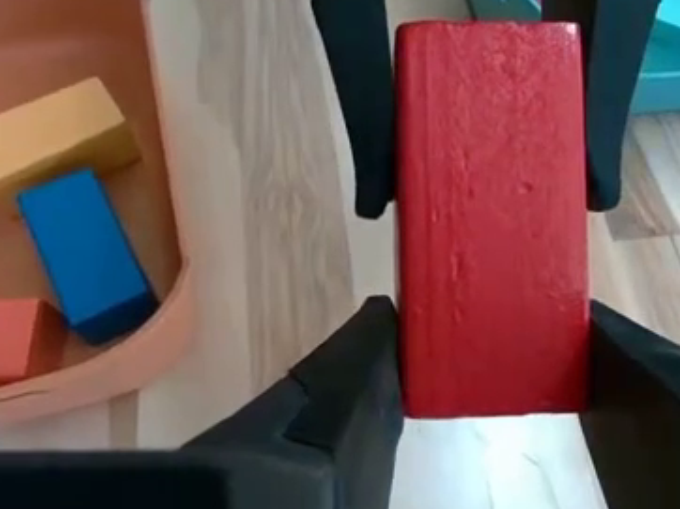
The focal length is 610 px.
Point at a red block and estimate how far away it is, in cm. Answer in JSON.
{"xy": [489, 81], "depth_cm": 9.1}
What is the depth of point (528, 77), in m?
0.09
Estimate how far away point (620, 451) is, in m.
0.08
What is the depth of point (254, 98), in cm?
31.0
